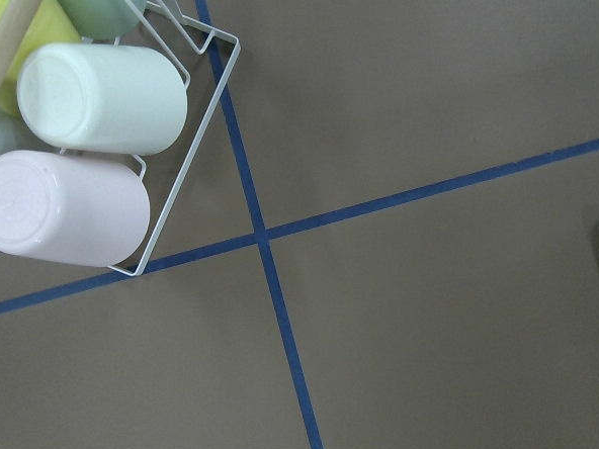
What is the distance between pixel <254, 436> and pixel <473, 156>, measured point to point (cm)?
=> Approx. 30.9 cm.
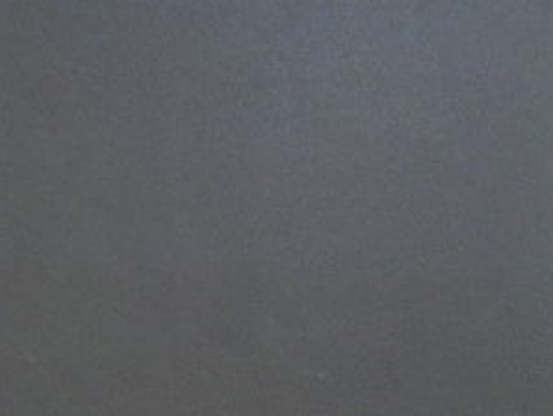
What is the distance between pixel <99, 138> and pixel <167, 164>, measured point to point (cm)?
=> Approx. 2.1 cm.
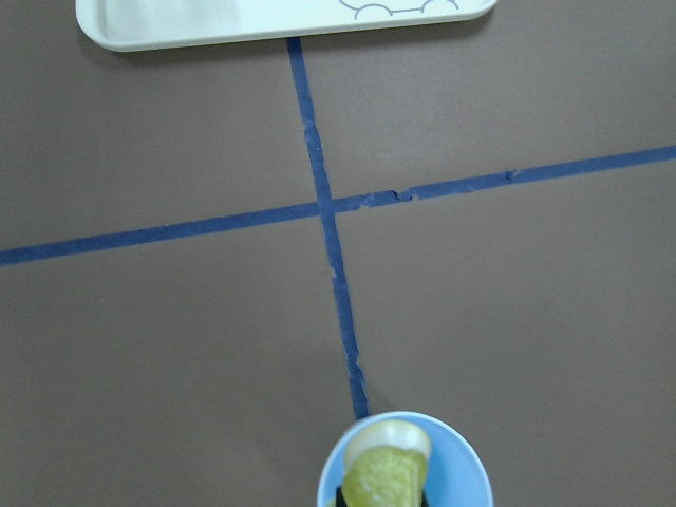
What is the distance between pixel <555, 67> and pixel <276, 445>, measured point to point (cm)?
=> Approx. 32.4 cm.
